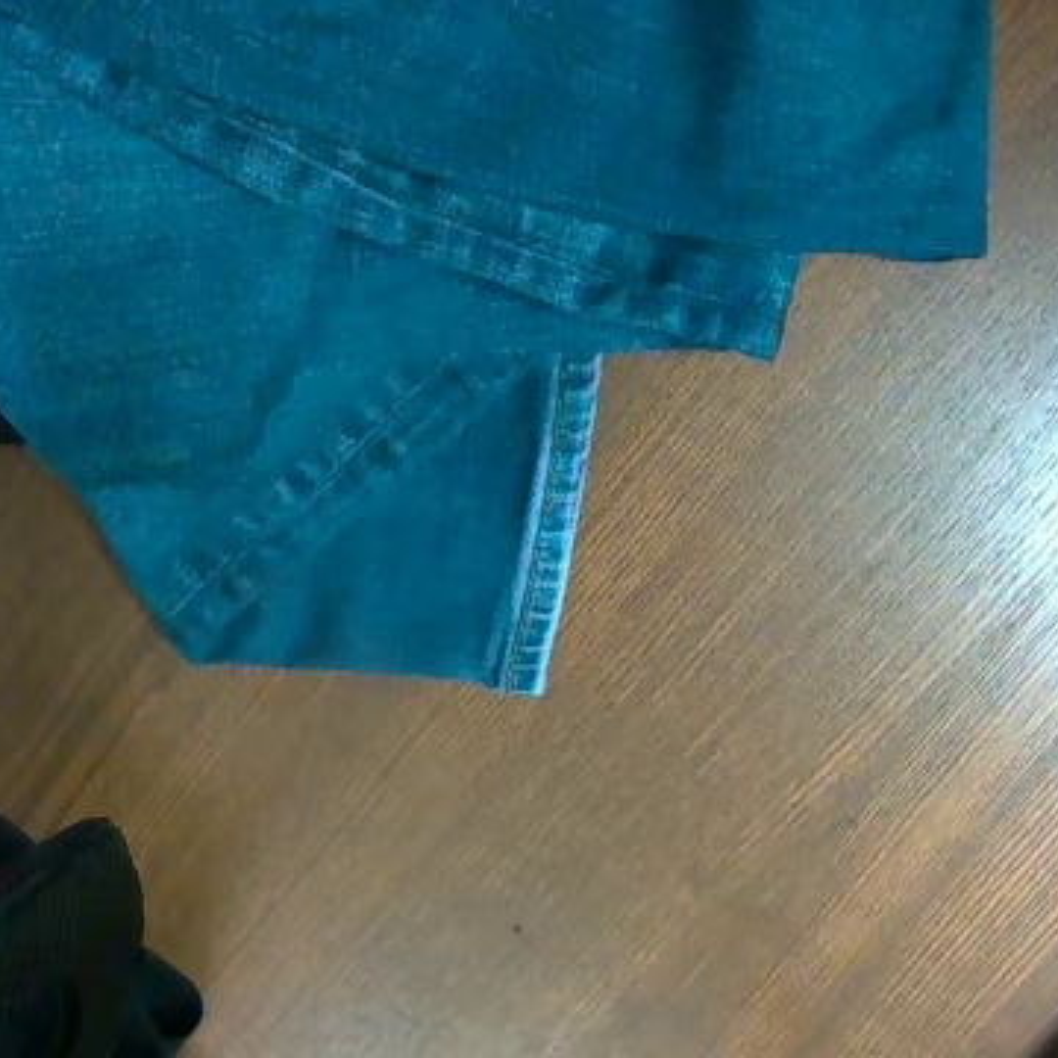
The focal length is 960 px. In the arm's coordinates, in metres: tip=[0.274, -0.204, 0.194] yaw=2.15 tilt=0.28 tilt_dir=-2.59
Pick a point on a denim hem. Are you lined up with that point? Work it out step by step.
Denim hem: pixel (545, 571)
Spot straight below the gripper: (588, 542)
Gap right in the image ≈ -0.014 m
Gap up in the image ≈ -0.008 m
Image right, in the arm's axes = (cos(yaw), sin(yaw)) = (cos(2.15), sin(2.15)) = (-0.547, 0.837)
Image up, in the arm's axes = (-sin(yaw), cos(yaw)) = (-0.837, -0.547)
Move = gap right · image right + gap up · image up = -0.014 · (-0.547, 0.837) + (-0.008) · (-0.837, -0.547) = (0.014, -0.007) m
Target = tip + move = (0.274, -0.204) + (0.014, -0.007) = (0.288, -0.211) m
Length of the move = √(0.014² + (-0.007)²) = 0.016 m
Lined up (within 0.02 m)? 0.016 < 0.02, so yes
